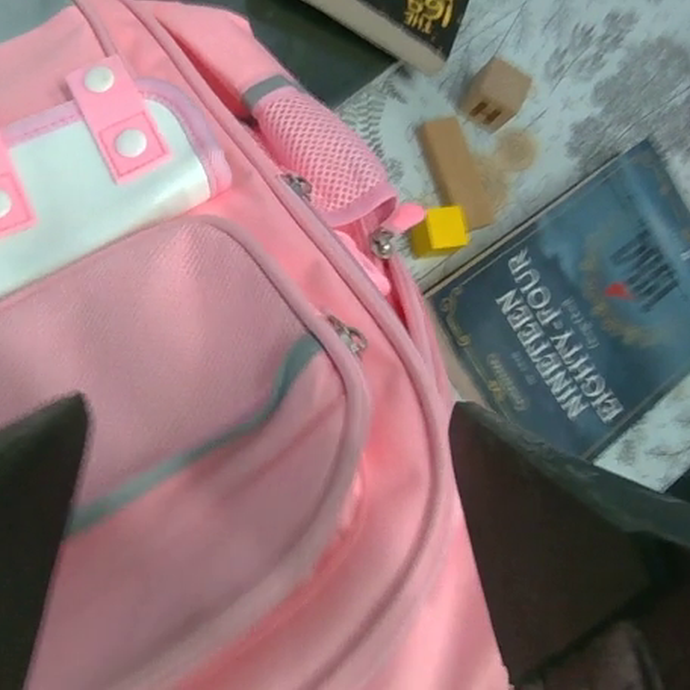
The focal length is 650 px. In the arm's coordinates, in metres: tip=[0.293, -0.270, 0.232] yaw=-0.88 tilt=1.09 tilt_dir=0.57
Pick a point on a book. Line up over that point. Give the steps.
Book: pixel (589, 310)
Going straight down, the gripper lands at: (214, 431)
Error right in the image ≈ 0.256 m
Error up in the image ≈ 0.087 m
Image right, in the arm's axes = (cos(yaw), sin(yaw)) = (cos(-0.88), sin(-0.88)) = (0.637, -0.771)
Image up, in the arm's axes = (-sin(yaw), cos(yaw)) = (0.771, 0.637)
Move = error right * image right + error up * image up = 0.256 * (0.637, -0.771) + 0.087 * (0.771, 0.637) = (0.230, -0.142) m
Target = tip + move = (0.293, -0.270) + (0.230, -0.142) = (0.523, -0.412) m
Length of the move = sqrt(0.230^2 + (-0.142)^2) = 0.270 m
Already lined up (within 0.02 m)? 0.270 >= 0.02, so no
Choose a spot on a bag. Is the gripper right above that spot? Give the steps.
Bag: pixel (0, 198)
Going straight down, the gripper lands at: (214, 431)
Error right in the image ≈ -0.080 m
Error up in the image ≈ 0.088 m
Image right, in the arm's axes = (cos(yaw), sin(yaw)) = (cos(-0.88), sin(-0.88)) = (0.637, -0.771)
Image up, in the arm's axes = (-sin(yaw), cos(yaw)) = (0.771, 0.637)
Move = error right * image right + error up * image up = -0.080 * (0.637, -0.771) + 0.088 * (0.771, 0.637) = (0.017, 0.118) m
Target = tip + move = (0.293, -0.270) + (0.017, 0.118) = (0.310, -0.152) m
Length of the move = sqrt(0.017^2 + 0.118^2) = 0.119 m
Lined up (within 0.02 m)? 0.119 >= 0.02, so no
